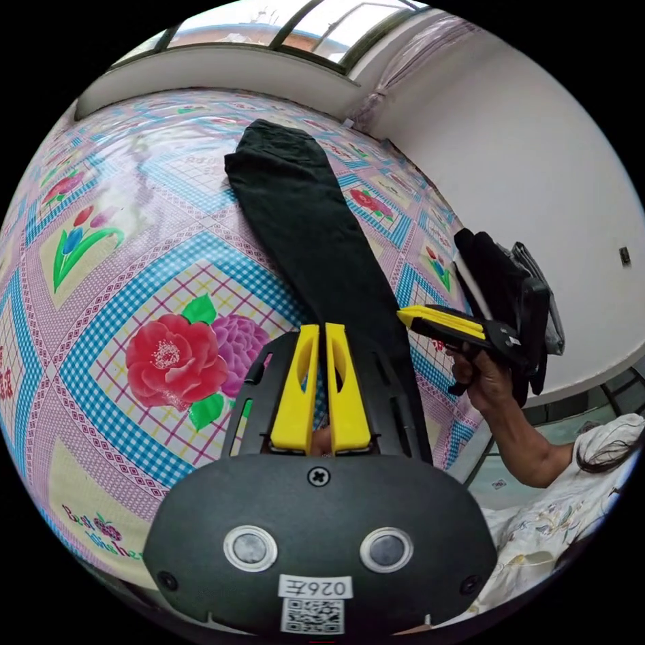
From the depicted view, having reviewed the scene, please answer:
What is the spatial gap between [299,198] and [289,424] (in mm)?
308

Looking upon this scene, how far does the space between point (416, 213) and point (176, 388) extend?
0.762 m

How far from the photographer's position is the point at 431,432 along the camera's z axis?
0.810 ft

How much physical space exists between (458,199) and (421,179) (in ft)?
0.981

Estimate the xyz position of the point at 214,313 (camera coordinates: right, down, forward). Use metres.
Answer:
(-0.102, -0.009, 0.163)

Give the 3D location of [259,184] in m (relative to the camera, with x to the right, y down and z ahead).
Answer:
(-0.100, -0.220, 0.250)

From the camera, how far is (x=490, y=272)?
386mm

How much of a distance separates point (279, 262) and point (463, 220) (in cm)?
125.0

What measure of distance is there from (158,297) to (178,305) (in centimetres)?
2.4

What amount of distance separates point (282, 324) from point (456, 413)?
36.8cm

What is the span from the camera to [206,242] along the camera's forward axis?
18.4cm

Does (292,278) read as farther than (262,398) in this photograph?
Yes

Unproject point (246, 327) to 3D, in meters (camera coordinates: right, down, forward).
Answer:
(-0.073, 0.005, 0.174)

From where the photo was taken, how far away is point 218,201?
213 millimetres

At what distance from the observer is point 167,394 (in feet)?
0.393

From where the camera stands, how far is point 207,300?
16.4 centimetres

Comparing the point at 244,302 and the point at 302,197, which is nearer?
the point at 244,302

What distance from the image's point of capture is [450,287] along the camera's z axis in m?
0.450

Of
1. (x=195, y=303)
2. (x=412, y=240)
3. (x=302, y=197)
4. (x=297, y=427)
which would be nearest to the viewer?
(x=297, y=427)

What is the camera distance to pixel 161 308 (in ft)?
0.457

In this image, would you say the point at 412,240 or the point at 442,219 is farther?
the point at 442,219

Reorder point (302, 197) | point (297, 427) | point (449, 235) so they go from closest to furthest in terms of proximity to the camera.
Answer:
point (297, 427) < point (302, 197) < point (449, 235)

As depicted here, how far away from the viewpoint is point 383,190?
0.503 m
